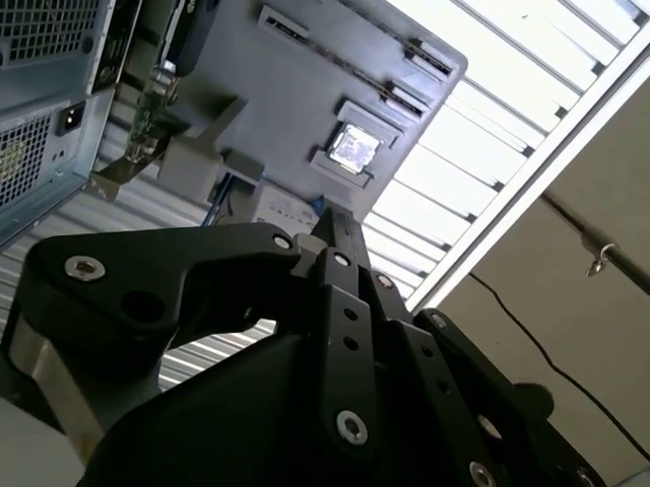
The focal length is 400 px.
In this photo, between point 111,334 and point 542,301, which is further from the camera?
point 542,301

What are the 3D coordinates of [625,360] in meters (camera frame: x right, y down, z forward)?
(1.212, 0.475, 1.600)

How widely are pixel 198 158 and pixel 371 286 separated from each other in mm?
140

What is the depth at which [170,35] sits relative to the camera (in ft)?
0.79

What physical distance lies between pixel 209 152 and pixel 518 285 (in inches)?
55.24

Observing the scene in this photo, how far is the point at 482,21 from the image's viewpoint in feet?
1.01

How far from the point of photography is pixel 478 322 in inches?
58.74

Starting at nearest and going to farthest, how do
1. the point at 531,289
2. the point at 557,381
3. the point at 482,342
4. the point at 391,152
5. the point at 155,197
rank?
the point at 391,152, the point at 155,197, the point at 531,289, the point at 482,342, the point at 557,381

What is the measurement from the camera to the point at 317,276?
0.361 ft

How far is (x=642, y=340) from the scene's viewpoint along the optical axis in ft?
5.05

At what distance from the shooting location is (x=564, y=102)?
13.32 inches

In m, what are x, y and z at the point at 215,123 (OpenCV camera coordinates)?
(-0.071, -0.079, 0.263)

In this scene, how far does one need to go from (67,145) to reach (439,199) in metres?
0.33

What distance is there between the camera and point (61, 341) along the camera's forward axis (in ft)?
0.22

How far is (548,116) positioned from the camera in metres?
0.34

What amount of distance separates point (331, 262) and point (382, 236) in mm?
298

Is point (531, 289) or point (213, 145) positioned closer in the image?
point (213, 145)

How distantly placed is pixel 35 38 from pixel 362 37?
0.692 feet

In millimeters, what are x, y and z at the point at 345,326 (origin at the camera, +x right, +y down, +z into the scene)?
(5, 18, 87)

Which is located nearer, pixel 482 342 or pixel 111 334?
pixel 111 334

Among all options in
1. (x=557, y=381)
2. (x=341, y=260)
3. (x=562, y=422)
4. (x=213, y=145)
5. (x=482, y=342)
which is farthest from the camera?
(x=562, y=422)

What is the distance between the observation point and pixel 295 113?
13.25 inches

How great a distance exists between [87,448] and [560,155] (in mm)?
406
